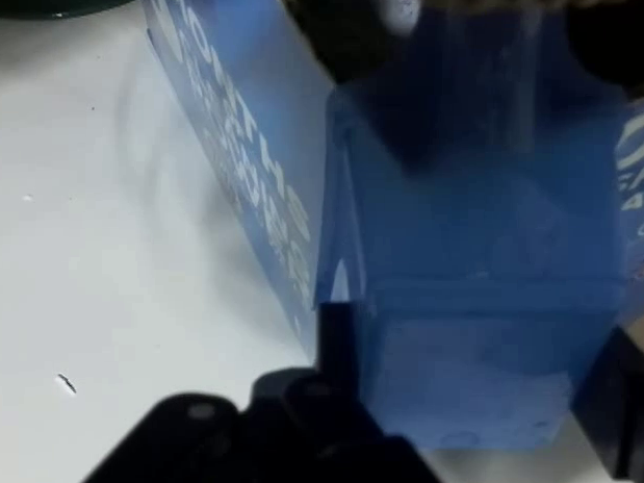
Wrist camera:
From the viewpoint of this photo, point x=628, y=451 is 0.13 meters away.
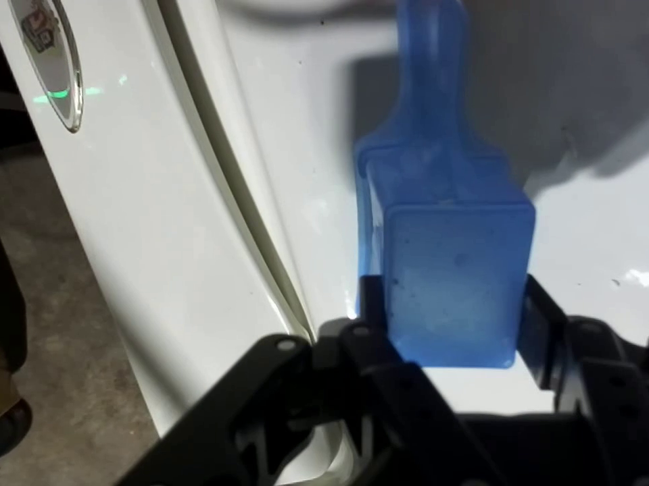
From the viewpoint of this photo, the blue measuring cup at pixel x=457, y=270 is 0.14 meters away.
